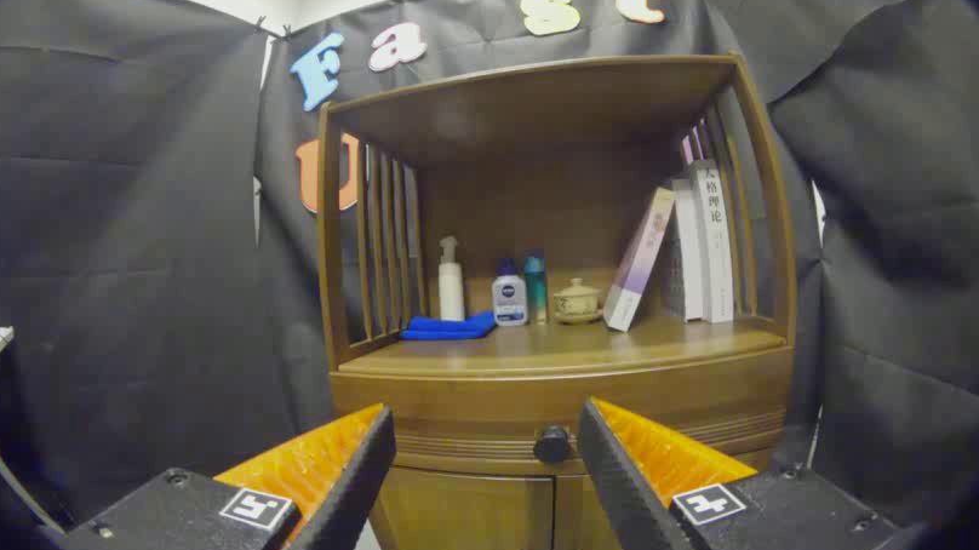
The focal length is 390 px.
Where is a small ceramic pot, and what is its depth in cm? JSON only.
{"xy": [576, 302], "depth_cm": 65.1}
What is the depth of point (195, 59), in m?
0.891
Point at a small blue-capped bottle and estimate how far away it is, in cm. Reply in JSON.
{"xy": [509, 293], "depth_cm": 71.4}
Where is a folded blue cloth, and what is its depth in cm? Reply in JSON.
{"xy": [448, 327], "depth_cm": 62.9}
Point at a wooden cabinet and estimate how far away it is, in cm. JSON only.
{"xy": [549, 370], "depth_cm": 40.1}
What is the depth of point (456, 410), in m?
0.404
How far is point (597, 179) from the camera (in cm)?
73.5
